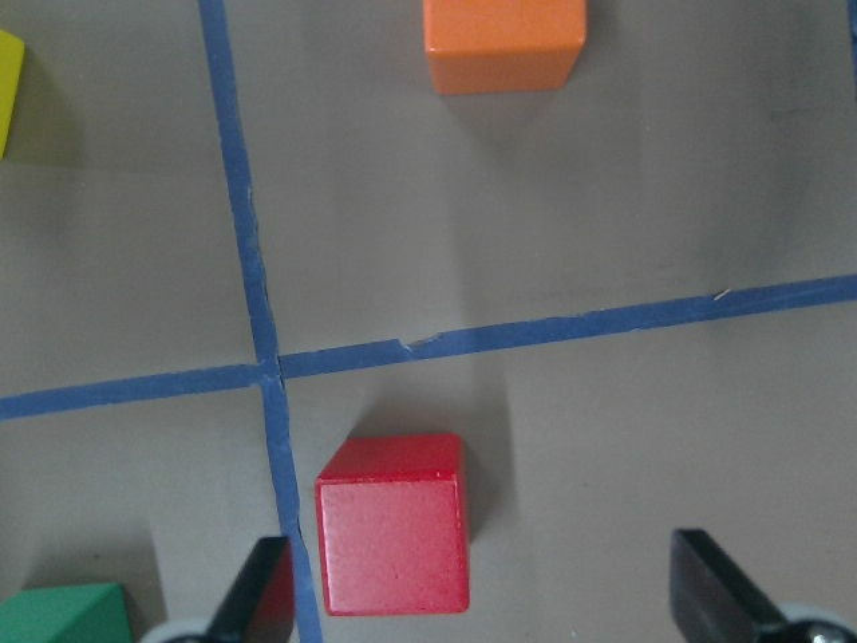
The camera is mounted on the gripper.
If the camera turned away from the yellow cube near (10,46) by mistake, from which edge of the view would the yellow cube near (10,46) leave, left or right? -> left
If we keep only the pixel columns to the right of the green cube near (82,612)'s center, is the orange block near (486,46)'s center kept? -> yes
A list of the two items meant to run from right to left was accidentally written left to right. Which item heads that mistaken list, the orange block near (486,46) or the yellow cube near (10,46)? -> the yellow cube
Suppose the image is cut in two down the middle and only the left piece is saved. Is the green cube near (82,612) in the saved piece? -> yes
